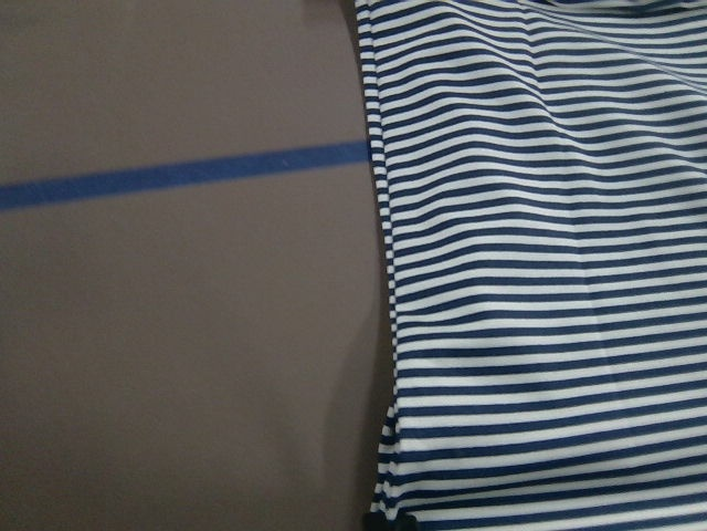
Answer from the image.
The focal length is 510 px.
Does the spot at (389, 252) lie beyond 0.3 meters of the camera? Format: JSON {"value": false}
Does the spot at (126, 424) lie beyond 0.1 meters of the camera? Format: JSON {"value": true}
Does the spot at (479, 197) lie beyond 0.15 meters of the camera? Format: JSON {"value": true}
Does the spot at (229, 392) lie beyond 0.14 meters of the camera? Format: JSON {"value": true}
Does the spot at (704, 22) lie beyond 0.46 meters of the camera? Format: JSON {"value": false}
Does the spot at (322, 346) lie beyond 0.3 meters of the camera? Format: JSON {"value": false}
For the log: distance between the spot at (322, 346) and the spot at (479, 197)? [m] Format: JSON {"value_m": 0.090}
